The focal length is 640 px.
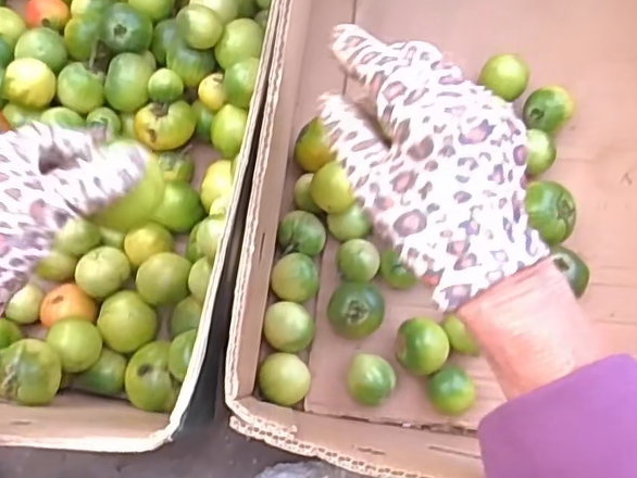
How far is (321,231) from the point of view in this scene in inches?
20.24

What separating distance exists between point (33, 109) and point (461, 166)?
368 mm

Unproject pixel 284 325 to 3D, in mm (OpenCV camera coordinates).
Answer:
(-26, 65, 479)

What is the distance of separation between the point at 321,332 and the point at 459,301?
0.794ft

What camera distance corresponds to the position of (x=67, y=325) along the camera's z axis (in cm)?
45.5

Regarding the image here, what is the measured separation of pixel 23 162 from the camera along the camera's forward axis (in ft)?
1.034

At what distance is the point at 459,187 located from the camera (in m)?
0.279

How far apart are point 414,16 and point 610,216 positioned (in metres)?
0.245

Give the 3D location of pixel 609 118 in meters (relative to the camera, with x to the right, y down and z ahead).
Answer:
(0.251, -0.103, 0.573)

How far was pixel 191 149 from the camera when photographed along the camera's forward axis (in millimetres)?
527

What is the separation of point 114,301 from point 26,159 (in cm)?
17.8

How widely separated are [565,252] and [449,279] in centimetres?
24.8

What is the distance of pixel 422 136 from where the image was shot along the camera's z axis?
0.903ft

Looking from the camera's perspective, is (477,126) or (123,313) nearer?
(477,126)

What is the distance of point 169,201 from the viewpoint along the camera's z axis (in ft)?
1.654

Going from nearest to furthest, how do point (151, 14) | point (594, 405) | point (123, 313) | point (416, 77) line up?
point (594, 405)
point (416, 77)
point (123, 313)
point (151, 14)

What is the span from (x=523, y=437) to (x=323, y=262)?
0.275 metres

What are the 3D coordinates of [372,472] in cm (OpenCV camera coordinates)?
(2.5, 10.9, 29.9)

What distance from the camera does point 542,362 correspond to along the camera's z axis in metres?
0.273

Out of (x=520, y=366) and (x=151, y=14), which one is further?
(x=151, y=14)

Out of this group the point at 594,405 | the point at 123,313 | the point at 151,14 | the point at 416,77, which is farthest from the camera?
the point at 151,14

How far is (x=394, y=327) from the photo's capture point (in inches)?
19.95

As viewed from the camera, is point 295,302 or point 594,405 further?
point 295,302
